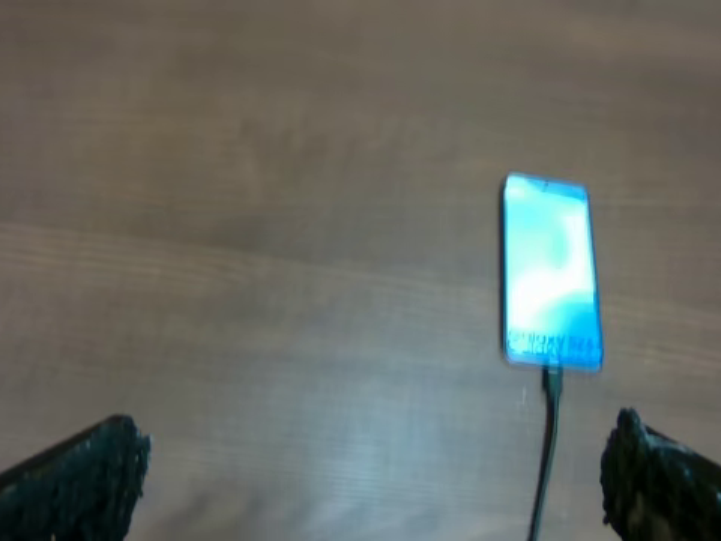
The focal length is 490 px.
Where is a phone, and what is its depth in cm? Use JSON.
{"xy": [552, 307], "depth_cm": 36.7}
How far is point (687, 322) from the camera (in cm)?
38.8
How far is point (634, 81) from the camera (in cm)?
50.7
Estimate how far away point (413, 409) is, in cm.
32.8
